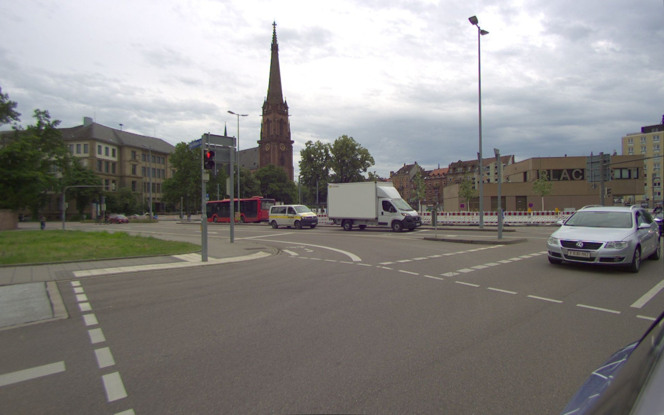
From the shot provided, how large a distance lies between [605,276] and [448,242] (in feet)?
25.0

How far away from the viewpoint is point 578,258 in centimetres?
802

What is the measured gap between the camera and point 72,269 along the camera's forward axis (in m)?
8.17

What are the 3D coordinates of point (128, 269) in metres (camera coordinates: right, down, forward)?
(-4.73, 1.52, 8.13)

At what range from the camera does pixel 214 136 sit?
16.9 metres

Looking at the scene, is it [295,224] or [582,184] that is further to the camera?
[582,184]

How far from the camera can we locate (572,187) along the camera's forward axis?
4246 cm

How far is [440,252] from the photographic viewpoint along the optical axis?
36.6 ft

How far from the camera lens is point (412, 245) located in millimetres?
14332

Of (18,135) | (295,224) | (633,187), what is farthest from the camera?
(18,135)

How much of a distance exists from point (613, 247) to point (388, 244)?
8.20 m

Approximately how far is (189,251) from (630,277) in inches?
479

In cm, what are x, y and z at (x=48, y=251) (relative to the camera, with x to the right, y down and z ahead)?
(-974, 161, 1198)

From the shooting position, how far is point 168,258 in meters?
10.6

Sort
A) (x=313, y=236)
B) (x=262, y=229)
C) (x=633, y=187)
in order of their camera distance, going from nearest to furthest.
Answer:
(x=313, y=236) → (x=262, y=229) → (x=633, y=187)

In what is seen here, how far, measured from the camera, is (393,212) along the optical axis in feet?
71.2

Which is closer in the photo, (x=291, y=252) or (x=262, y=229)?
(x=291, y=252)

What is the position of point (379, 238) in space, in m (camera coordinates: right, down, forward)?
(2.71, 1.76, 18.02)

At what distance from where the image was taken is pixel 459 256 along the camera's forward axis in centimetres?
1006

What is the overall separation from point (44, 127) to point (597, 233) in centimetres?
6160

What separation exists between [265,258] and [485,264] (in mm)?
6424

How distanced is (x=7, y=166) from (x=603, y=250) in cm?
5575

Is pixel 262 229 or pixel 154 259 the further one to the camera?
pixel 262 229
